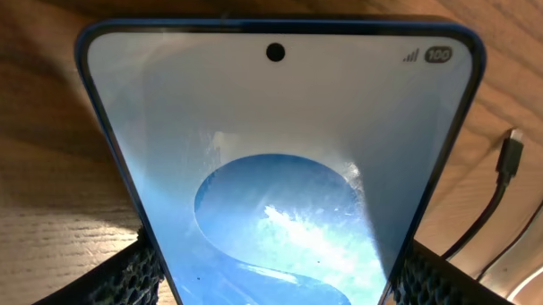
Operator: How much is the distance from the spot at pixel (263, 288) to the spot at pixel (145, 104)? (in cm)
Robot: 7 centimetres
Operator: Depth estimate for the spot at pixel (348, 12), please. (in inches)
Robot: 3 inches
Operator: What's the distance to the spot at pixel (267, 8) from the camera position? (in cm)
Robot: 8 centimetres
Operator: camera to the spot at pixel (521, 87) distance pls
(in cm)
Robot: 16 centimetres
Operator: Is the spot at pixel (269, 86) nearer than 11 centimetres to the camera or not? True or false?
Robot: true
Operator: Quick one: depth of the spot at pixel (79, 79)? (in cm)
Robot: 7 centimetres
